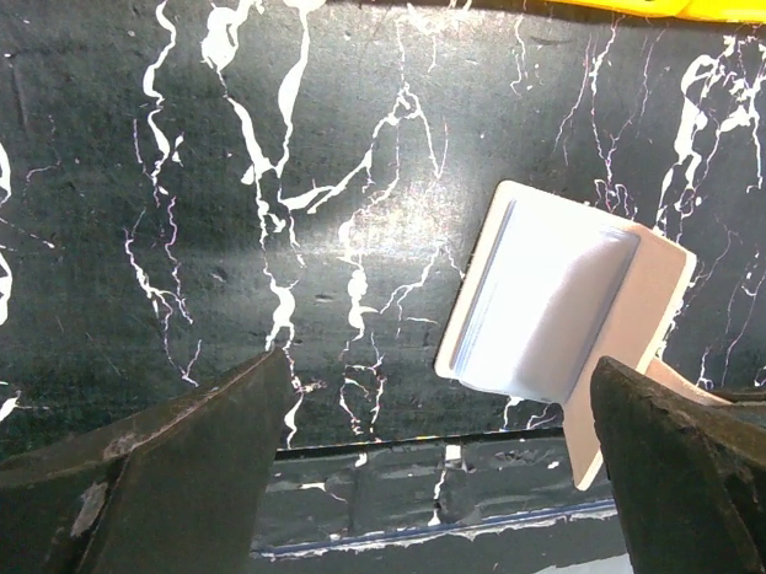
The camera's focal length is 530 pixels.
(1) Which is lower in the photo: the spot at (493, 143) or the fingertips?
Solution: In the photo, the fingertips appear lower than the spot at (493, 143).
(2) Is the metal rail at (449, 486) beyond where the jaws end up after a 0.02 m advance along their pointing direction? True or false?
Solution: true
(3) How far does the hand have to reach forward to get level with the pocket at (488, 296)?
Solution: 9.0 cm more.
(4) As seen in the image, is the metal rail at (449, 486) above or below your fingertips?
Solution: The metal rail at (449, 486) appears below the fingertips in the image.
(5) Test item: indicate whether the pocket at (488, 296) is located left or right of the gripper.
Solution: Right, judging by the image.
